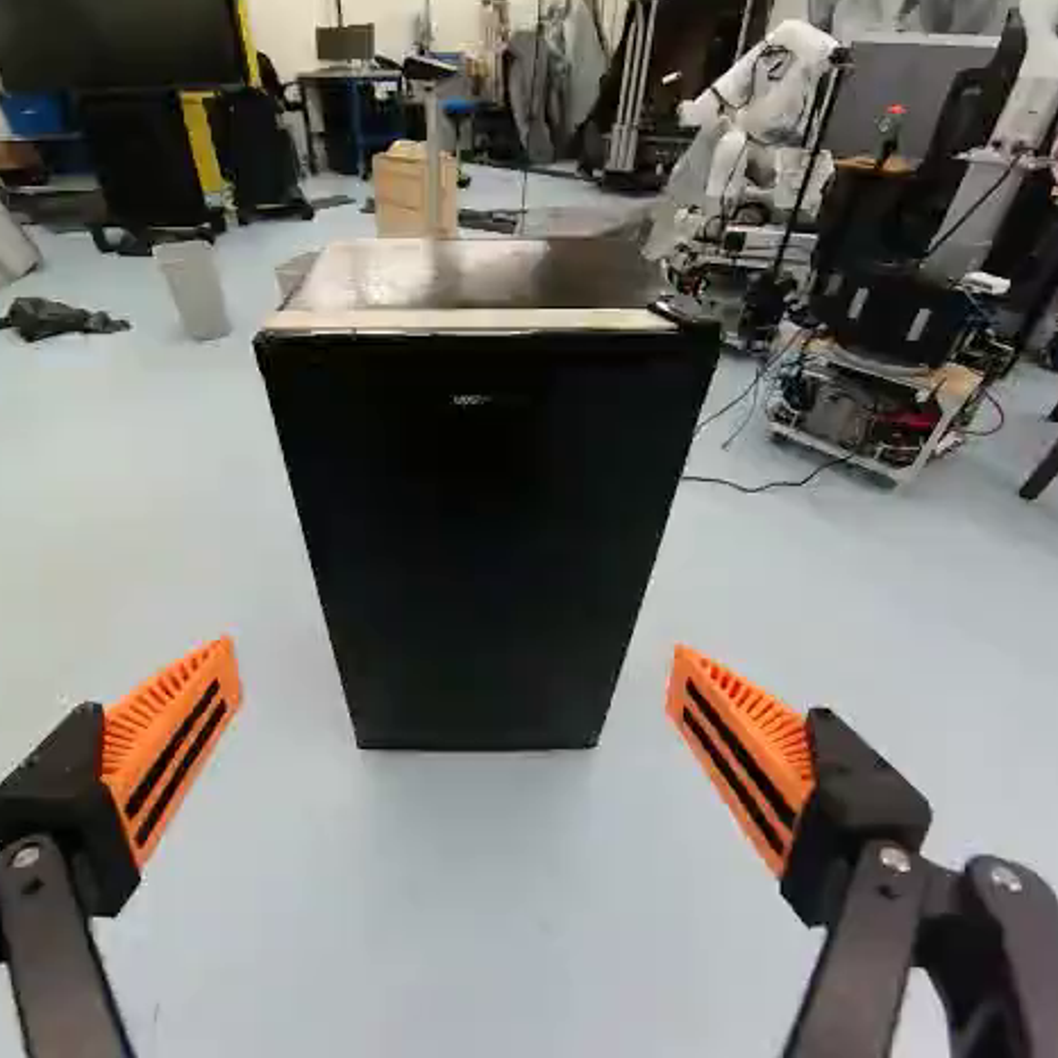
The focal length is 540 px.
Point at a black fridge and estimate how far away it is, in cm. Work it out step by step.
Position in the image: (484, 516)
Edge pixels: (293, 496), (674, 492)
Span in the image = sqrt((674 - 293)**2 + (496 - 492)**2) = 381 px
Actual span ~ 45.7 cm
Distance from the camera = focal length * actual span / span in the image = 540 * 45.7 / 381 = 64.8 cm
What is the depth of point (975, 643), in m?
1.227
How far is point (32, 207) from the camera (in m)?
4.855
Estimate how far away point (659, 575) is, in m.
1.394
